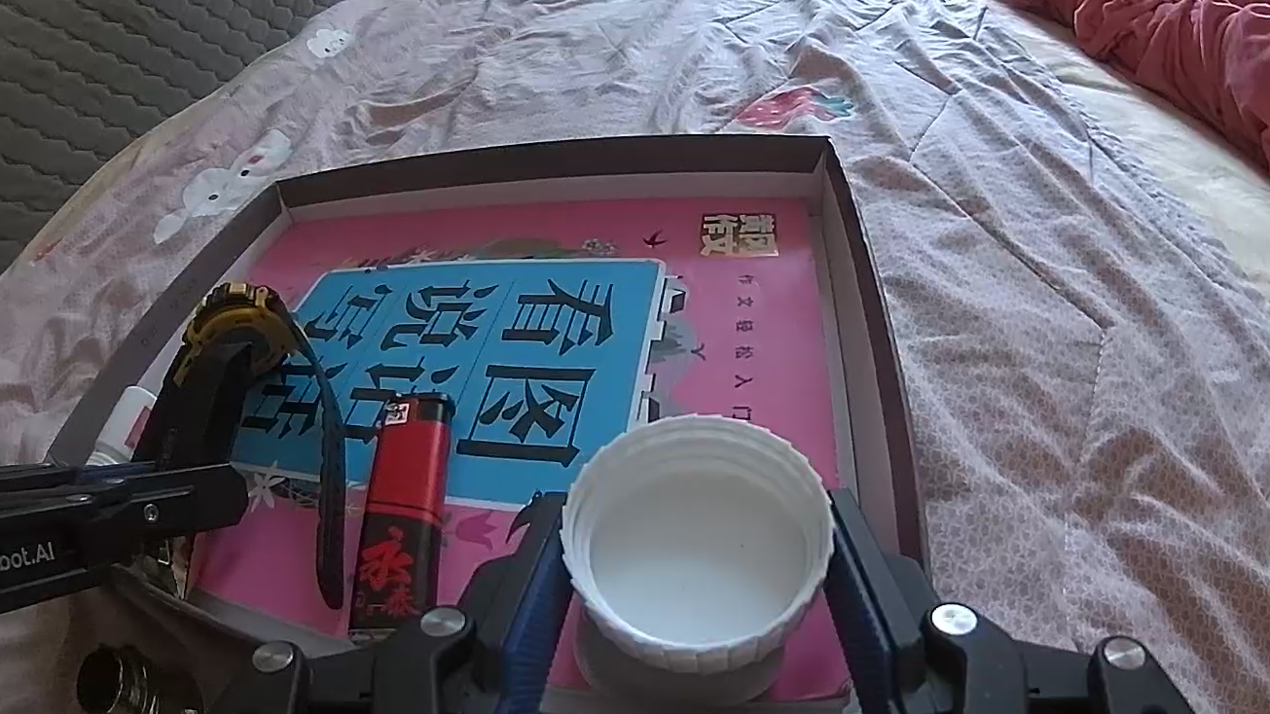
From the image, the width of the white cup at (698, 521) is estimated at 0.047 m.
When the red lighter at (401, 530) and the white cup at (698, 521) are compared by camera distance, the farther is the red lighter.
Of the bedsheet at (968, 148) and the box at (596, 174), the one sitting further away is the bedsheet.
